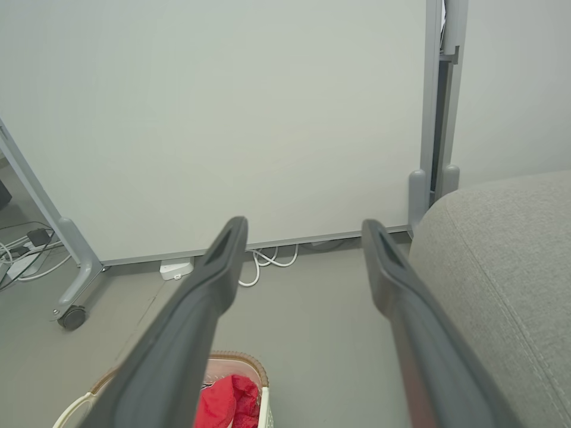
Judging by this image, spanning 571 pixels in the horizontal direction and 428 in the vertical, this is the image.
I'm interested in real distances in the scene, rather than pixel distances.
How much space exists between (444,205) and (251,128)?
439mm

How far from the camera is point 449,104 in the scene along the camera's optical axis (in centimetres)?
59.7

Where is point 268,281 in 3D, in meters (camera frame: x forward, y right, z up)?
(0.816, -0.047, -0.187)

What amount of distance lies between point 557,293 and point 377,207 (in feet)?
1.754

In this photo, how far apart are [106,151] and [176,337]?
786mm

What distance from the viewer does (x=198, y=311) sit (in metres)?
0.073

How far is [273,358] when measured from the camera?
2.047ft

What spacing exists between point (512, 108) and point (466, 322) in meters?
0.557

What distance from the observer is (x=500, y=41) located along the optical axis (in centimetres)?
52.1

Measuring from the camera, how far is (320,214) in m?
0.772

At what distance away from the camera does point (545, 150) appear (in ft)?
2.060

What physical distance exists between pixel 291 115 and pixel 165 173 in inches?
13.58

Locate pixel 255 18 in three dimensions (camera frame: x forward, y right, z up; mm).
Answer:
(544, -57, 370)

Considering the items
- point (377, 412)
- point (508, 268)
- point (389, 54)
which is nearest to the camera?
point (508, 268)

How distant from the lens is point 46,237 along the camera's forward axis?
122.6cm

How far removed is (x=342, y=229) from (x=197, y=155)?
417mm

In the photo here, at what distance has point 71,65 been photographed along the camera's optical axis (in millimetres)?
616

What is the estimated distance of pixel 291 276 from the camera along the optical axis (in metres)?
0.819

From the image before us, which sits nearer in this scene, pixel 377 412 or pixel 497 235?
pixel 497 235

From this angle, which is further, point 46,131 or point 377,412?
point 46,131

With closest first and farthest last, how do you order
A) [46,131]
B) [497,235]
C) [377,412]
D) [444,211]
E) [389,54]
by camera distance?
[497,235]
[444,211]
[377,412]
[389,54]
[46,131]

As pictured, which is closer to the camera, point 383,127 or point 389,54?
point 389,54

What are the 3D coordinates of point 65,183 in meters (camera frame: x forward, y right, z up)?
(0.777, -0.567, 0.078)
